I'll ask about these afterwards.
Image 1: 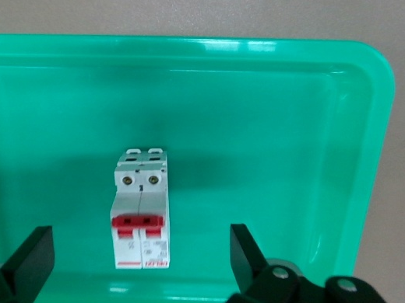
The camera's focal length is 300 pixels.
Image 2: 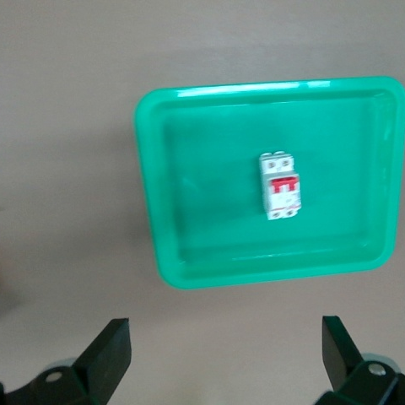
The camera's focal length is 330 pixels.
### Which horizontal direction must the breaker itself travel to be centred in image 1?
right

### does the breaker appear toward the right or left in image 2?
right

